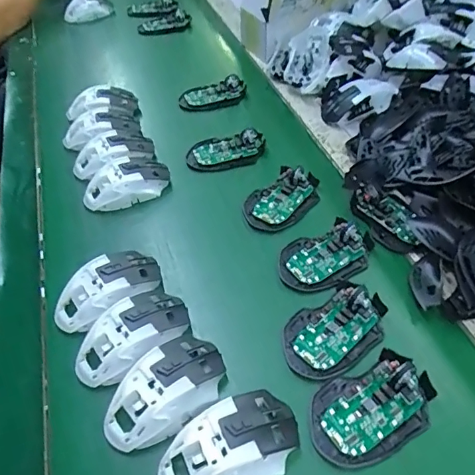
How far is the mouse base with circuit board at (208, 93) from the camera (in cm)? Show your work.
Edge pixels: (181, 108), (246, 84)
Real size: about 11.7 cm
Size in the image = sqrt((246 - 181)^2 + (108 - 84)^2) = 69 px
Focal length: about 450 px
Distance from the camera = focal length * real size / size in the image = 450 * 11.7 / 69 = 76.3 cm
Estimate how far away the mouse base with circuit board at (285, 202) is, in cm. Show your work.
Edge pixels: (251, 227), (312, 173)
Real size: about 10.3 cm
Size in the image = sqrt((312 - 251)^2 + (227 - 173)^2) = 81 px
Distance from the camera = focal length * real size / size in the image = 450 * 10.3 / 81 = 57.2 cm
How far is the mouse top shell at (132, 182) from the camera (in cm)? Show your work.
Edge pixels: (83, 198), (168, 168)
Real size: about 12.0 cm
Size in the image = sqrt((168 - 83)^2 + (198 - 168)^2) = 90 px
Distance from the camera = focal length * real size / size in the image = 450 * 12.0 / 90 = 60.0 cm
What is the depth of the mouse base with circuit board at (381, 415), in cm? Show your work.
Edge pixels: (313, 445), (428, 376)
Real size: about 11.4 cm
Size in the image = sqrt((428 - 313)^2 + (445 - 376)^2) = 134 px
Distance from the camera = focal length * real size / size in the image = 450 * 11.4 / 134 = 38.3 cm
